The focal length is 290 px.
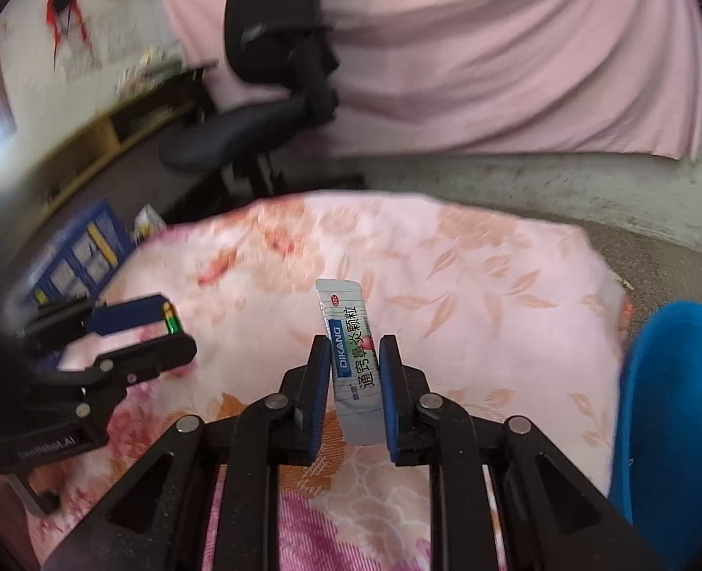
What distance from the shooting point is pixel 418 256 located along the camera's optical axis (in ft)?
0.666

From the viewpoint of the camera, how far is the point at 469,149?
804mm

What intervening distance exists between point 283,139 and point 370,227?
583 mm

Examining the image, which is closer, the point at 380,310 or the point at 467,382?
the point at 467,382

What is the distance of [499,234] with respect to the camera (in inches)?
7.96

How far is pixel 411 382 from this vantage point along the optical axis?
0.299 feet

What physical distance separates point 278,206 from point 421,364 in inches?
8.08

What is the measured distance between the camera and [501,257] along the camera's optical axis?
18.7 centimetres

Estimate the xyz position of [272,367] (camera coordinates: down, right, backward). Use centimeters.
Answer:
(4.6, -4.4, -15.6)

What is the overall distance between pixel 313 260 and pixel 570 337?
0.186 meters

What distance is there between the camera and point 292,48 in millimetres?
446

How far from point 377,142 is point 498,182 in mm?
460

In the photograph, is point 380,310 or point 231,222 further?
point 231,222

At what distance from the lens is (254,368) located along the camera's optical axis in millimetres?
157

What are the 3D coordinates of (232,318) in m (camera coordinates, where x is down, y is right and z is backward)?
(0.023, -0.081, -0.187)

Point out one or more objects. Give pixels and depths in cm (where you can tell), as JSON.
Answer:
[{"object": "blue bin", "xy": [677, 398]}, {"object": "white medicine sachet", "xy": [353, 346], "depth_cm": 12.3}]

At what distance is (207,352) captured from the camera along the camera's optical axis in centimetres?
16.5

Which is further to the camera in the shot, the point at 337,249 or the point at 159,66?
the point at 159,66
